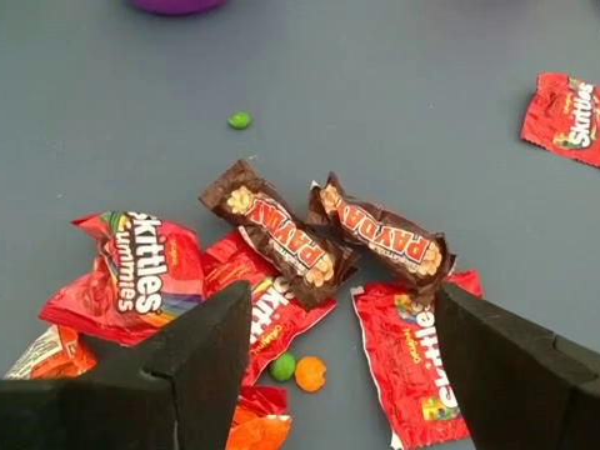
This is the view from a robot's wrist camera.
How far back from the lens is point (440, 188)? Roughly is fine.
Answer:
270 mm.
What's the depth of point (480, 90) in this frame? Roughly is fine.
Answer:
324 mm.
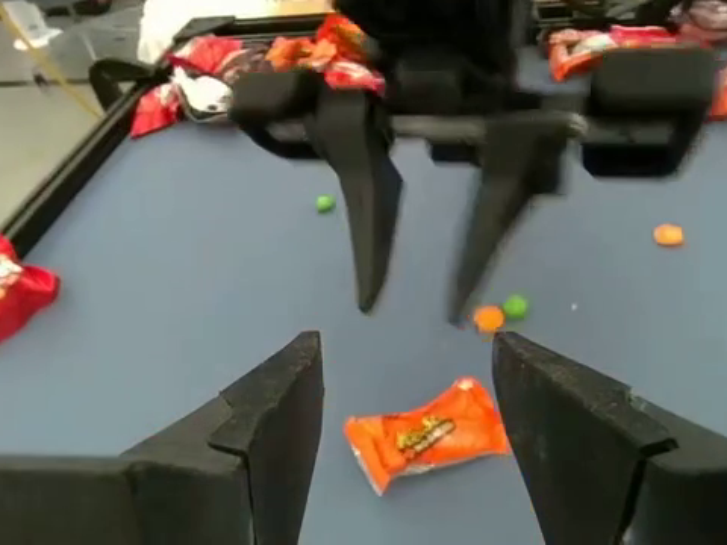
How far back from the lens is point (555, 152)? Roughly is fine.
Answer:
177 mm.
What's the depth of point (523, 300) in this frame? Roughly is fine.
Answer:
282 mm.
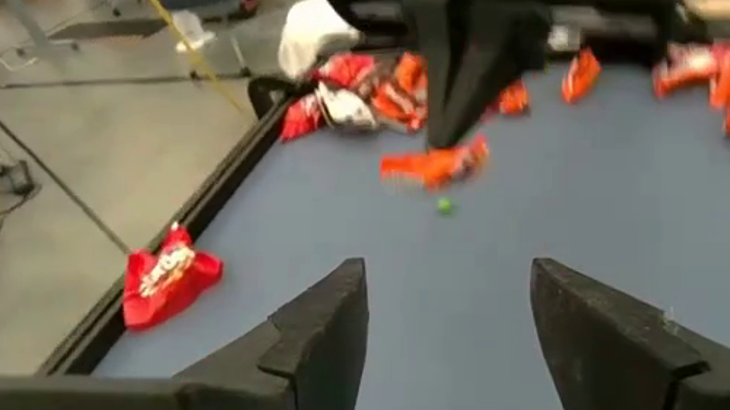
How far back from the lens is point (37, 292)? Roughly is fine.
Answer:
1883 mm.
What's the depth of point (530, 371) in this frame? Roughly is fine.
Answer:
273 mm.
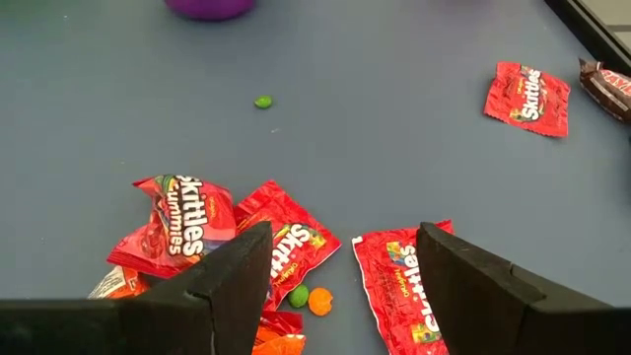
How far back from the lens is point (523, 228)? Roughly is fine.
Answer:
240 mm.
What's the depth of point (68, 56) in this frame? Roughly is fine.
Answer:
314 mm.
